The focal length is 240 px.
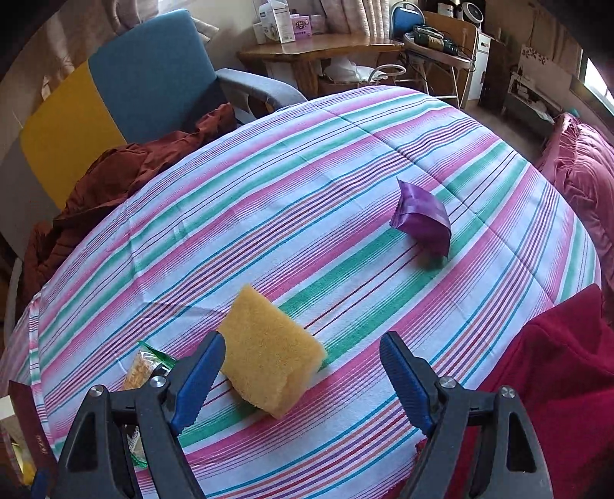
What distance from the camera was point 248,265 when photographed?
196 millimetres

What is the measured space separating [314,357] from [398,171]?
0.677ft

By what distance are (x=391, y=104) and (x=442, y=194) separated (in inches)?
8.43

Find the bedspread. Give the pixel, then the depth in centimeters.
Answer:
(307, 184), 23.0 centimeters

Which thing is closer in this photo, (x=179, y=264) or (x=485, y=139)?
(x=179, y=264)

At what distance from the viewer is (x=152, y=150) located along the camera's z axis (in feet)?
1.276

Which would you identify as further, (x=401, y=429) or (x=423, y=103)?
(x=423, y=103)

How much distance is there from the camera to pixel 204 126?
1.244 feet

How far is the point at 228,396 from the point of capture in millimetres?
148

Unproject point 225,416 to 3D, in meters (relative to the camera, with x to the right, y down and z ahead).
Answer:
(-0.056, 0.108, 0.140)

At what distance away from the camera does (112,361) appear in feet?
0.555

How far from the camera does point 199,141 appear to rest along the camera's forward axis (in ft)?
1.234

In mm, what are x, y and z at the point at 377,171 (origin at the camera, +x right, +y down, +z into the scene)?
(80, -102, 226)

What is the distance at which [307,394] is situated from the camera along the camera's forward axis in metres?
0.142

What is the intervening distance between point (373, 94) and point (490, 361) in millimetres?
429

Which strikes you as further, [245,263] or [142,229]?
[142,229]

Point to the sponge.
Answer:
(271, 351)

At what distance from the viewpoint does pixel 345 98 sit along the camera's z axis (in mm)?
320

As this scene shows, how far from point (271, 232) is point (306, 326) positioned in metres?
0.090

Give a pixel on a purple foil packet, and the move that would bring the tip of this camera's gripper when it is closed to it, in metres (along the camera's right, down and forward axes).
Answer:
[422,219], offset (0.091, -0.073, 0.031)
